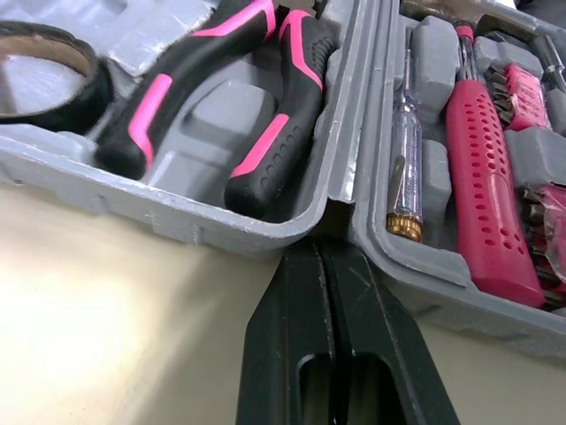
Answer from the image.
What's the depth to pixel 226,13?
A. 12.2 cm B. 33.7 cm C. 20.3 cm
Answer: A. 12.2 cm
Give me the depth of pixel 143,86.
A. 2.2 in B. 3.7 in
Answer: B. 3.7 in
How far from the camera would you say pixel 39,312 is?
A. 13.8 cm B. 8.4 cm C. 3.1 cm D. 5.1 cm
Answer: B. 8.4 cm
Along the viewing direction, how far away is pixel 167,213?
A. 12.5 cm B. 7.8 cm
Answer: B. 7.8 cm
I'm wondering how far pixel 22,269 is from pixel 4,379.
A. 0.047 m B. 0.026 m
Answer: B. 0.026 m
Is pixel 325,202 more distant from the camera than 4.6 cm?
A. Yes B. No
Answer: A. Yes
